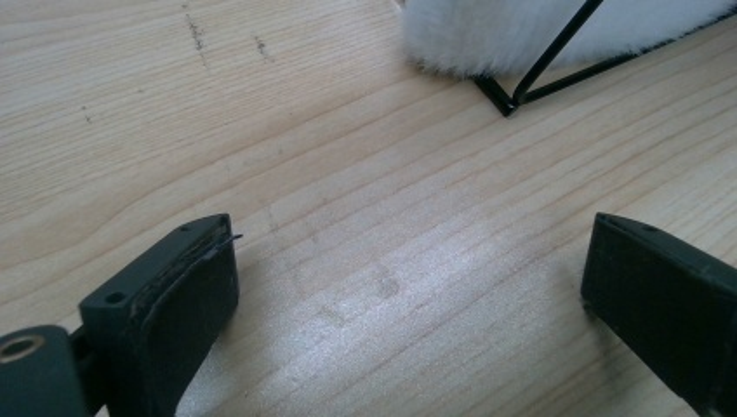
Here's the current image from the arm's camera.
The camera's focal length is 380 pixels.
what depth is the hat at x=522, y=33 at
The depth is 12.0 centimetres.
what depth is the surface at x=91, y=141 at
The depth is 12.7 centimetres.
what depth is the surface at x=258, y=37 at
The depth is 14.7 centimetres.
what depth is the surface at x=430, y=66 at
The depth is 13.6 centimetres.
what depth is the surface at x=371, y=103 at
The depth is 13.3 centimetres.
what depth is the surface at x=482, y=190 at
The depth is 11.8 centimetres.
